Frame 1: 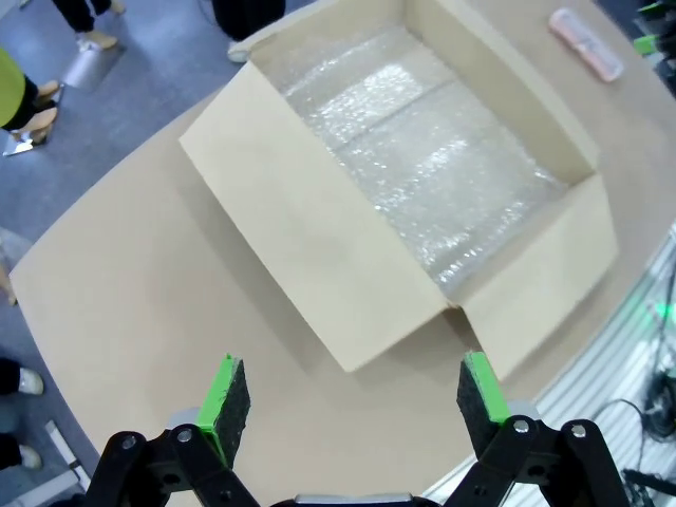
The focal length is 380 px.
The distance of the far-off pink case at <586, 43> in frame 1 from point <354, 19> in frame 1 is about 45.2cm.
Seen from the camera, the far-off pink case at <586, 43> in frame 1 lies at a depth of 51.9cm.
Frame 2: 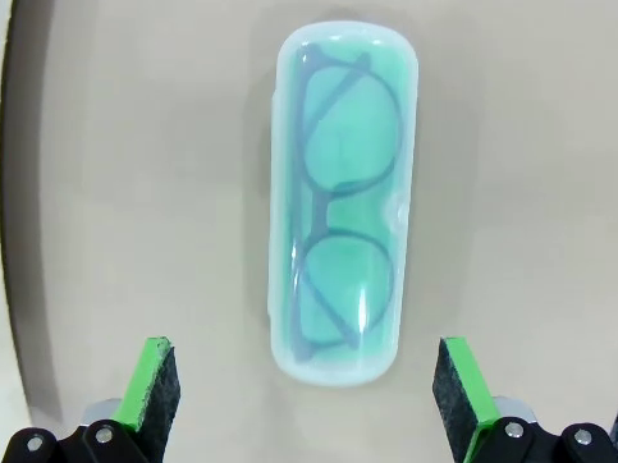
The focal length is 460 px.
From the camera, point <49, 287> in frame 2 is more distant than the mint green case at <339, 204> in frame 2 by 3.8cm.
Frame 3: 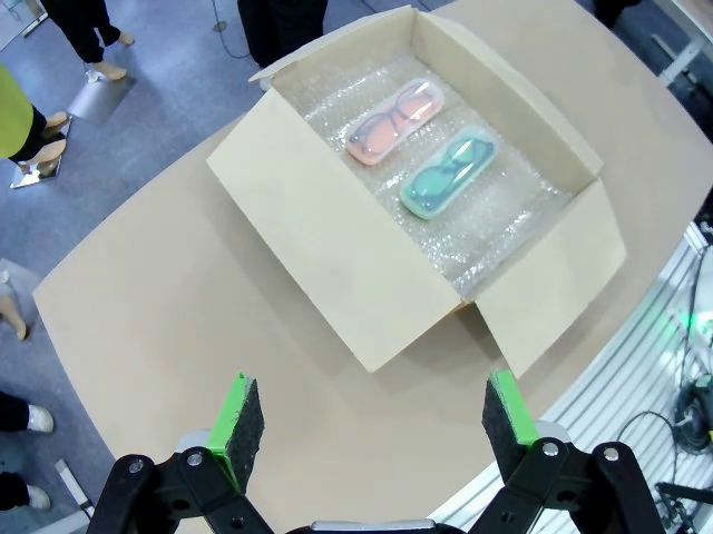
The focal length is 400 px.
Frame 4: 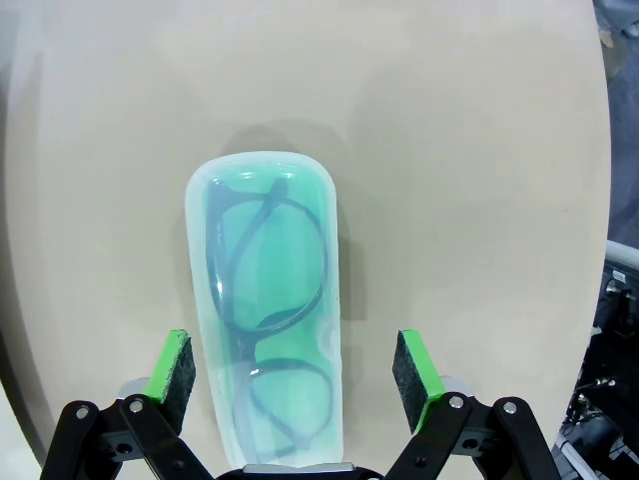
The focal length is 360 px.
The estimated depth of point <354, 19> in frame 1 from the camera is 44.2cm.
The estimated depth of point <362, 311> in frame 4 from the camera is 17.3cm.
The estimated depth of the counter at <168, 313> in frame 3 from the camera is 48.8cm.
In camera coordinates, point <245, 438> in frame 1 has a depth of 41.7cm.
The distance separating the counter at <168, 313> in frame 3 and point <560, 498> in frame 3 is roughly 50.1cm.
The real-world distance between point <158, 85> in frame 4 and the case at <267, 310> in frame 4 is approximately 11.5cm.
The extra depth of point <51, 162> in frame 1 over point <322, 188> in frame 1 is 104.8cm.
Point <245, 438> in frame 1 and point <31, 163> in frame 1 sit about 186.4cm from each other.
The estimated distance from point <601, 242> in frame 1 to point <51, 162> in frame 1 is 202.7cm.
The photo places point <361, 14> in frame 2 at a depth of 20.1cm.
